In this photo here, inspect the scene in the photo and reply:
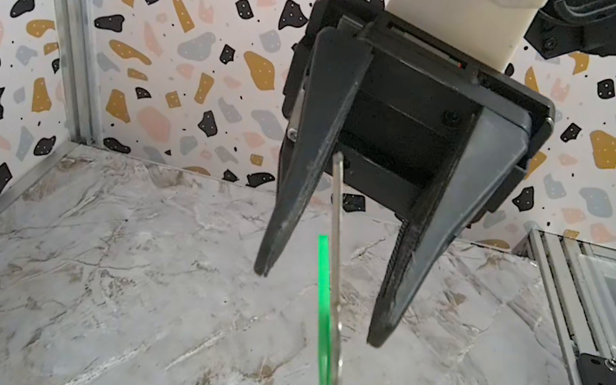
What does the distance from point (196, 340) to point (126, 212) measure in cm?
21.6

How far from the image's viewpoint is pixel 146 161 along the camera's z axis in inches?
30.30

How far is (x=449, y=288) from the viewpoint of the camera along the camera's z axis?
654mm

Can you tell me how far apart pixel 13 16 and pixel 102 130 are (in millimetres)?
232

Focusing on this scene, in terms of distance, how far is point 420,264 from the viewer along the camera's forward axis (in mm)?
150

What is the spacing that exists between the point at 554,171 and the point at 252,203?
1.436 ft

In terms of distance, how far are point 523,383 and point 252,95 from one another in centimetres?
49.7

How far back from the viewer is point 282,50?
703 millimetres

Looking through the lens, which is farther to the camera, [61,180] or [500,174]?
[61,180]

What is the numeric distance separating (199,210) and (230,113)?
0.157 m

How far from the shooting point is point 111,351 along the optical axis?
526 mm

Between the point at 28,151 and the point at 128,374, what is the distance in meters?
0.383

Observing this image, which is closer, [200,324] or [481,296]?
[200,324]

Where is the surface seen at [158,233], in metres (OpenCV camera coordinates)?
(-0.190, 0.047, 0.658)

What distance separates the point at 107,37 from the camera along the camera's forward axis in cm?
74.8

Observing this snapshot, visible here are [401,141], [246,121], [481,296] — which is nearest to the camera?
[401,141]

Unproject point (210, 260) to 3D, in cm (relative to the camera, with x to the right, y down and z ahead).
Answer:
(-12.0, 7.5, 63.4)

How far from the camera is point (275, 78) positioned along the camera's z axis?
0.727m

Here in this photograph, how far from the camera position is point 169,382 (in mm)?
508

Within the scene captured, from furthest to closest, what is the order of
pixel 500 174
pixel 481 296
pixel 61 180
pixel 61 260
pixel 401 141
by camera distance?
pixel 61 180
pixel 481 296
pixel 61 260
pixel 401 141
pixel 500 174

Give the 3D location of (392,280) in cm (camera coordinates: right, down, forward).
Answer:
(2.8, 2.6, 16.7)

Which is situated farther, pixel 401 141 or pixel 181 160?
pixel 181 160

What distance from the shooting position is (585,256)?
0.739 m
